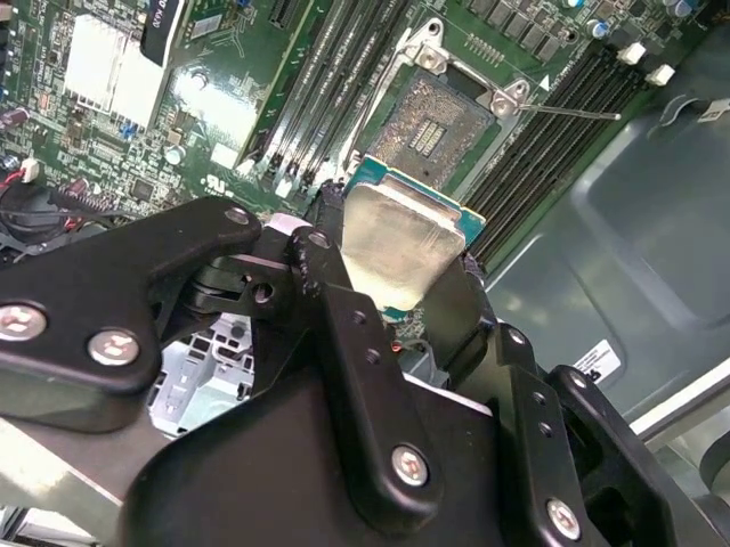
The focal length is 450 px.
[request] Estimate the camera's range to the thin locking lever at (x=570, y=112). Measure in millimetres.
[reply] The thin locking lever at (x=570, y=112) sits about 240 millimetres away.
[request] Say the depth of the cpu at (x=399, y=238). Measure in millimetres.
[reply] Approximately 145 millimetres.
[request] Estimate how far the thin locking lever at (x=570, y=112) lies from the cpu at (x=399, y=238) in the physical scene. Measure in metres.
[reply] It comes to 0.156 metres.
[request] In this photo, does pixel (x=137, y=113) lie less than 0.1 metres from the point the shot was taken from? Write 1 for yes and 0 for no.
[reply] 0
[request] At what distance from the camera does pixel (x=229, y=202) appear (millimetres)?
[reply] The depth is 107 millimetres.
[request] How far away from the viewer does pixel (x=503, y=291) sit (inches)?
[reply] I'd estimate 11.4 inches.
